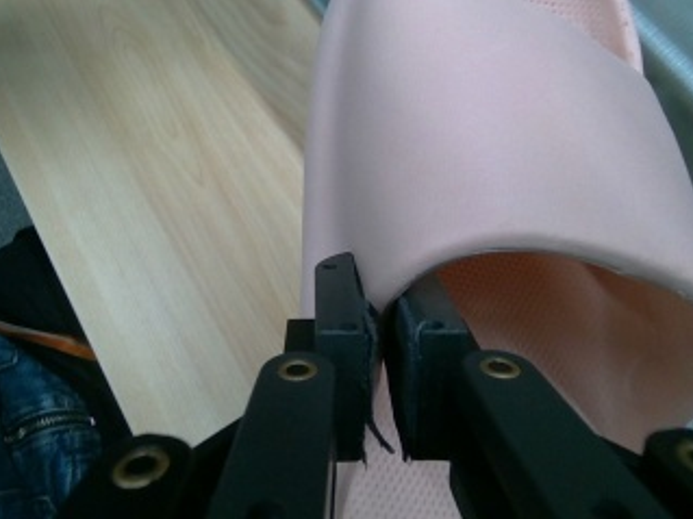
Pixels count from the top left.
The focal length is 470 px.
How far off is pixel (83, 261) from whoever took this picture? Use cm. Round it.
Around 34 cm

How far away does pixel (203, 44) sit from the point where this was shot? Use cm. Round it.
Around 40 cm

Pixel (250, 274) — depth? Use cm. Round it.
Around 34 cm

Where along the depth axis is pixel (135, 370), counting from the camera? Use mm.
Around 321 mm

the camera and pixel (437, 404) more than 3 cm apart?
Yep

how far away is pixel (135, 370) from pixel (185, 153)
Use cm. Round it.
Around 17 cm

